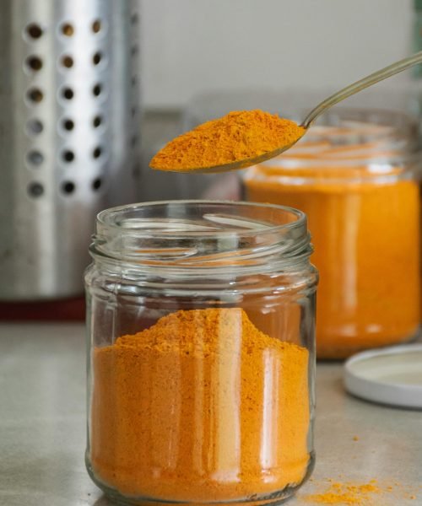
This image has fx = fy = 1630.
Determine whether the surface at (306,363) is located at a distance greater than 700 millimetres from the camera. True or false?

False.

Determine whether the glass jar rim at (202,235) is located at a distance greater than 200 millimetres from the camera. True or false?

True.

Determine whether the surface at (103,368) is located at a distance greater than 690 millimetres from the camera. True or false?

False.

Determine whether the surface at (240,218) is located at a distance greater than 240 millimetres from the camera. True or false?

True.

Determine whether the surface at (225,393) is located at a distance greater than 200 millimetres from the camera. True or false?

True.

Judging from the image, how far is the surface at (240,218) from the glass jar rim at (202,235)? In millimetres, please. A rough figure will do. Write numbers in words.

Forty-one millimetres.

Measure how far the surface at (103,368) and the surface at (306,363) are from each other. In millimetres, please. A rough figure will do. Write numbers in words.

Sixty-six millimetres.

